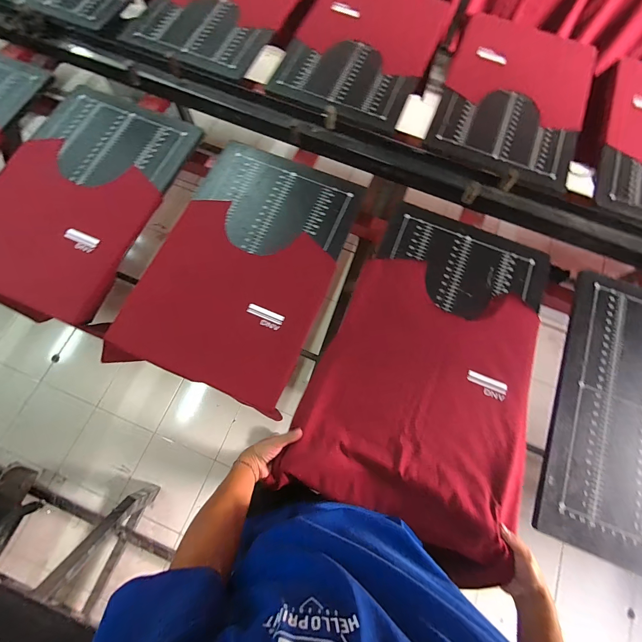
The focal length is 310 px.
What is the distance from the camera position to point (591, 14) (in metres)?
1.374

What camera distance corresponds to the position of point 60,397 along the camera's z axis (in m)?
1.576

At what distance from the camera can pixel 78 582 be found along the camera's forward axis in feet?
4.177

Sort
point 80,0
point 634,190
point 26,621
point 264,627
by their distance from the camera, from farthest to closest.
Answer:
point 80,0
point 634,190
point 26,621
point 264,627

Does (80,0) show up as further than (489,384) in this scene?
Yes

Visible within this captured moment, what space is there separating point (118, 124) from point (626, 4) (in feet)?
6.963

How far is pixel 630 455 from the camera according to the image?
639mm

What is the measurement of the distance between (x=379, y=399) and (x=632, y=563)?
557mm

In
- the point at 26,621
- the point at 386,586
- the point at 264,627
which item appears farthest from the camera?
the point at 26,621

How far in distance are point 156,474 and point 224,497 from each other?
1.199m

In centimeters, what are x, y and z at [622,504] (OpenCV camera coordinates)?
(60.0, 36.5, 61.1)

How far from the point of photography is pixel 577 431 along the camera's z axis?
2.120 feet

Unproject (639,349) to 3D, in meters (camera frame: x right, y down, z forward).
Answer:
(0.737, 0.066, 0.711)

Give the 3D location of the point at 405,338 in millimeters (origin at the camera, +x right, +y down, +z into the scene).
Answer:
(190, 39, 689)

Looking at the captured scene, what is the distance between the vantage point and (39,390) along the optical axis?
152.9 cm

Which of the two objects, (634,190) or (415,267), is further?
(634,190)

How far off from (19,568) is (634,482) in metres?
2.100

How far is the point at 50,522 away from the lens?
1.347 meters

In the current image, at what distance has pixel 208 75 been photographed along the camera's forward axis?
913mm

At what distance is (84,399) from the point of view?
5.362 ft

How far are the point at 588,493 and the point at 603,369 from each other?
0.871 ft

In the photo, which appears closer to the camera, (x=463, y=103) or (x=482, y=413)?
(x=482, y=413)

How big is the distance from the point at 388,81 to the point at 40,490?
2.059 m
